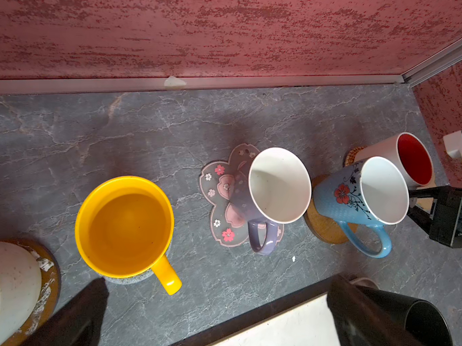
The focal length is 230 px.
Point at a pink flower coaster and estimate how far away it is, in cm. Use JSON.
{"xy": [227, 224], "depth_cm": 33.1}
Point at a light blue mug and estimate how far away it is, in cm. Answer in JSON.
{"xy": [361, 195], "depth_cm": 27.5}
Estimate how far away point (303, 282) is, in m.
0.345
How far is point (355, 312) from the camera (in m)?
0.078
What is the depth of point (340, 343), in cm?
8.7
